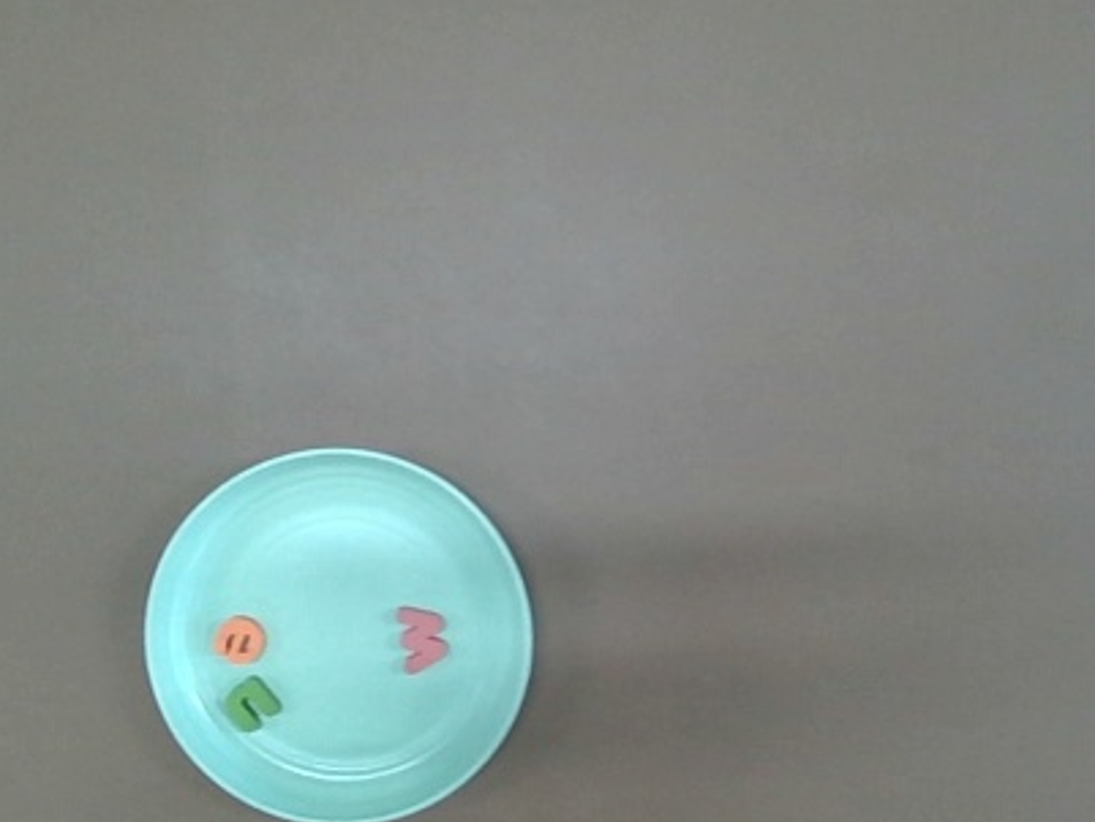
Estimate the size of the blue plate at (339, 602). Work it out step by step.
Real size ≈ 19.6 cm
Edges: (202, 502), (472, 771)
Apparent size = sqrt((472 - 202)^2 + (771 - 502)^2) = 381 px
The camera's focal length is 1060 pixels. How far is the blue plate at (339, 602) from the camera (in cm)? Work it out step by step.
Depth = focal length * real size / apparent size = 1060 * 19.6 / 381 = 54.5 cm
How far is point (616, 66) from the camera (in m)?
0.54
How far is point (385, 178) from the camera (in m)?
0.54
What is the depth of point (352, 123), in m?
0.54
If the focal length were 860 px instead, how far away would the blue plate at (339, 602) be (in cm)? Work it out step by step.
Depth = focal length * real size / apparent size = 860 * 19.6 / 381 = 44.2 cm
